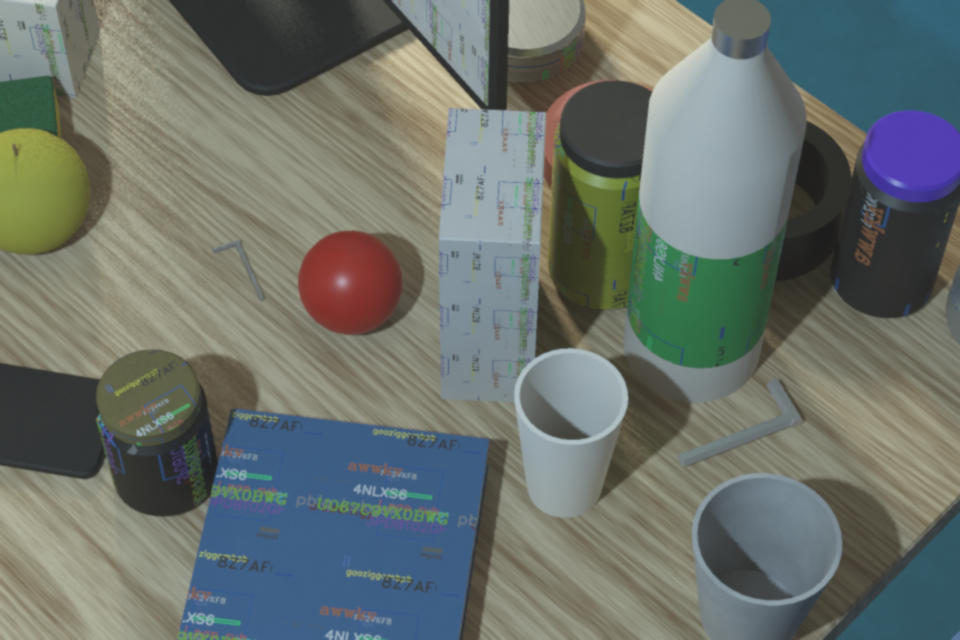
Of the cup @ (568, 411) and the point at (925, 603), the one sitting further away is the point at (925, 603).
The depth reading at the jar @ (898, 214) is 1.33 meters.
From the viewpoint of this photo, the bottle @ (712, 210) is 1.23 meters away.
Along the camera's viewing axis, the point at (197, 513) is 1.35 meters out.
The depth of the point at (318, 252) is 1.38 meters.
